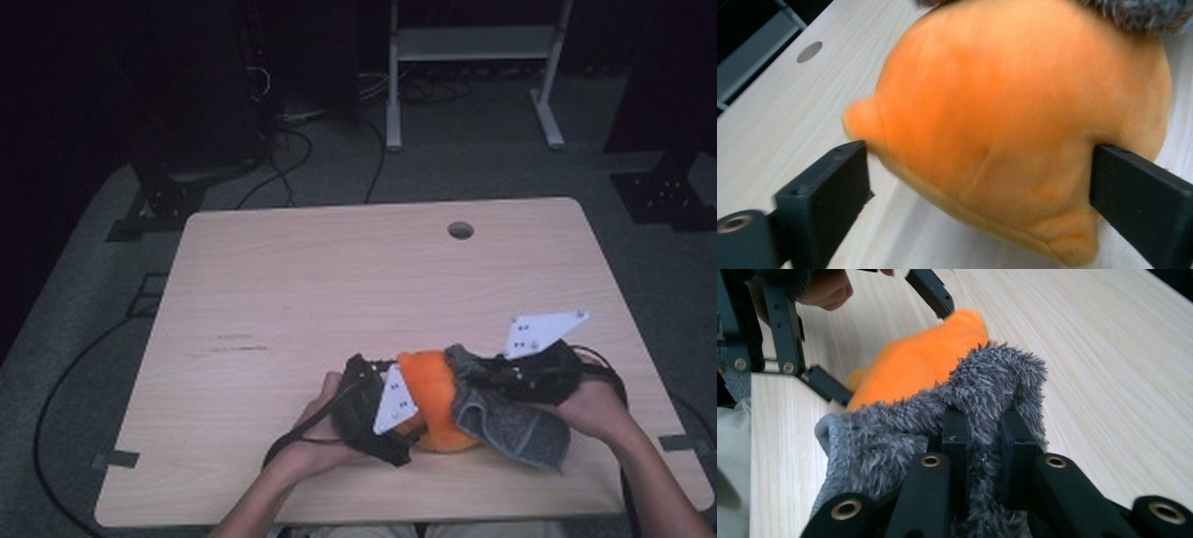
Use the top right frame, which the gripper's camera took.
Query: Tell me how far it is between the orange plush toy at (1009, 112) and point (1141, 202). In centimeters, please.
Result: It's about 4.2 cm.
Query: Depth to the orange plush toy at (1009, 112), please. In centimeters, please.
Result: 7.7 cm, roughly.
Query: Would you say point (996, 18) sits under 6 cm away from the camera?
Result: No
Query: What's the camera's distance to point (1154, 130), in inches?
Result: Looks like 3.3 in.
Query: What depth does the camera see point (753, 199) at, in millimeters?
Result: Point (753, 199) sits about 241 mm away.
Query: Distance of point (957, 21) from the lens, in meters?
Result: It's roughly 0.082 m from the lens.
